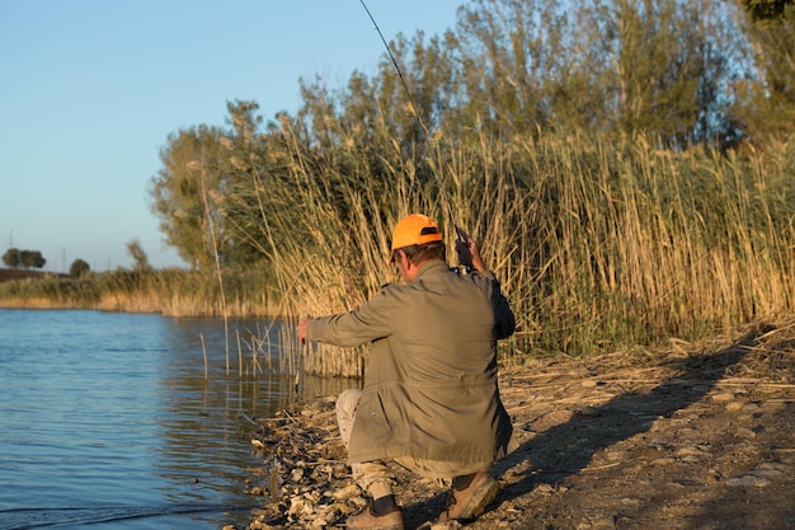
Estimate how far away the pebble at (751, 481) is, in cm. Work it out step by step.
Edge pixels: (727, 481), (770, 481)
Actual size ≈ 19.9 cm
Apparent size = 770 − 727 = 43 px
Focal length ≈ 980 px
Depth = focal length × actual size ÷ apparent size = 980 × 19.9 ÷ 43 = 453.5 cm
